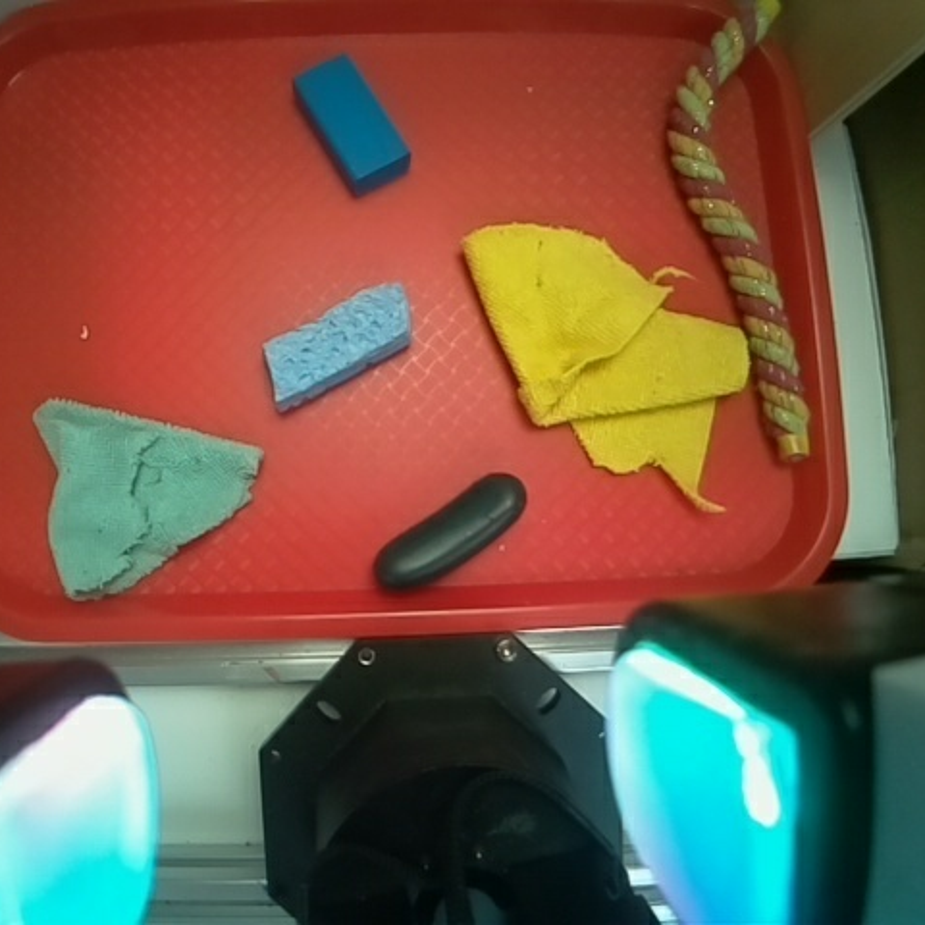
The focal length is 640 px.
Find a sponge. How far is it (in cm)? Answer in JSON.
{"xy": [342, 347], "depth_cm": 26.7}
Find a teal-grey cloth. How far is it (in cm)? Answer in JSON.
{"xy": [132, 490], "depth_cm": 27.2}
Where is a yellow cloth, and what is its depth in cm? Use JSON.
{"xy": [600, 347], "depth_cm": 27.1}
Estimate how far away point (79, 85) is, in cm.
29.4
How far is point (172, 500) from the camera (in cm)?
27.2
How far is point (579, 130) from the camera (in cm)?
29.9
